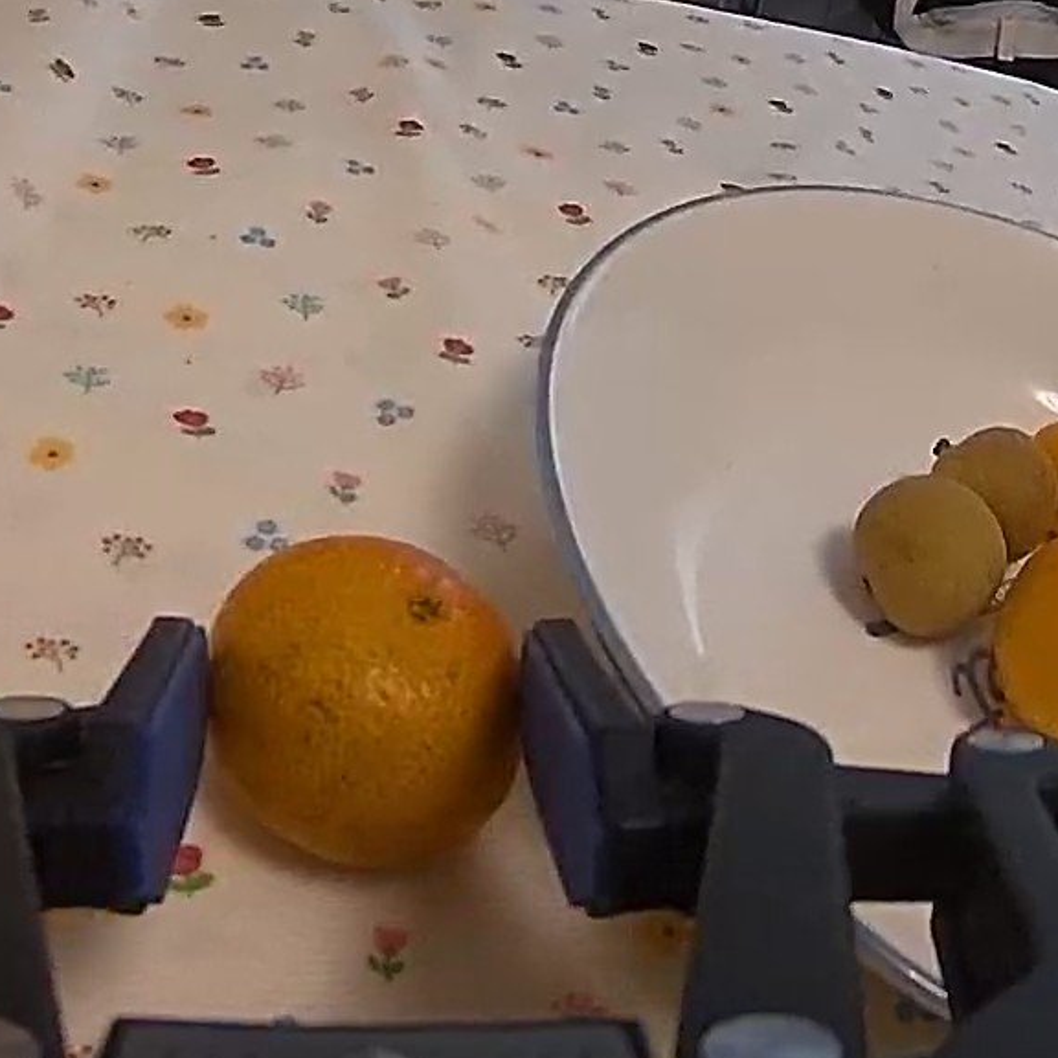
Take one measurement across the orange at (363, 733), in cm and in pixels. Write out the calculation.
True size ≈ 3.7 cm
Edges: (363, 535), (363, 873)
Apparent size = 873 - 535 = 338 px
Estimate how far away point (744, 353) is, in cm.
24.8
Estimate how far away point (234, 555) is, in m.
0.215
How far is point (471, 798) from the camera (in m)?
0.137
